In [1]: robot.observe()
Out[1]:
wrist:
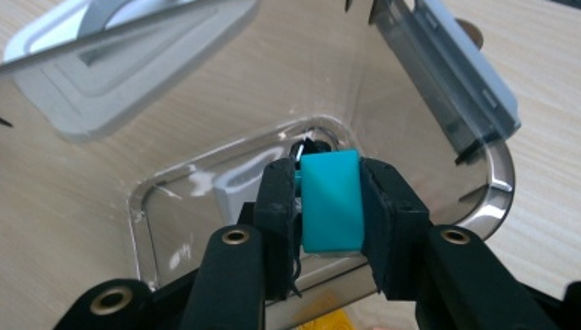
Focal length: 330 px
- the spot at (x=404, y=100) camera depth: 18.2cm
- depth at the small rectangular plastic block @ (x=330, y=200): 10.2cm
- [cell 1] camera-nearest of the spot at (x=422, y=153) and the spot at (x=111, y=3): The spot at (x=422, y=153)
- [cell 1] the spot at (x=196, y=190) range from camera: 27.3cm
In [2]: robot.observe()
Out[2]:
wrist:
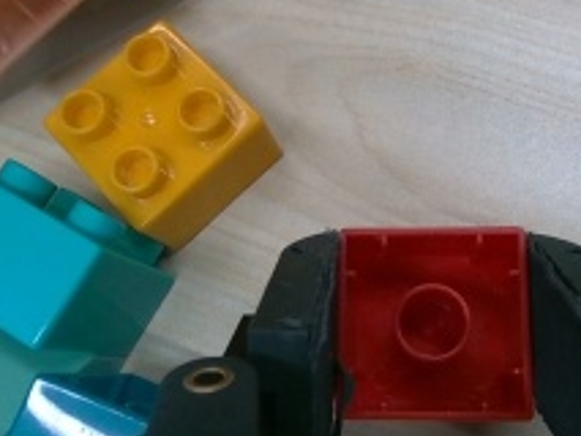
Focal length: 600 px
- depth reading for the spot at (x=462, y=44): 13.2cm
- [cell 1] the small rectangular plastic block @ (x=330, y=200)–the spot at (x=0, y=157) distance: 18.5cm
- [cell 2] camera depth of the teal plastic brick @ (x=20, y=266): 10.3cm
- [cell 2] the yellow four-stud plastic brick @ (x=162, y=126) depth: 11.9cm
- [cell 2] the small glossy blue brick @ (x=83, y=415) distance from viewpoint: 9.4cm
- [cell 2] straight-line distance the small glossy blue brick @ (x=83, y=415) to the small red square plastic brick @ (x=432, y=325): 5.5cm
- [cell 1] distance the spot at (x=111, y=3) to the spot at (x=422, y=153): 30.7cm
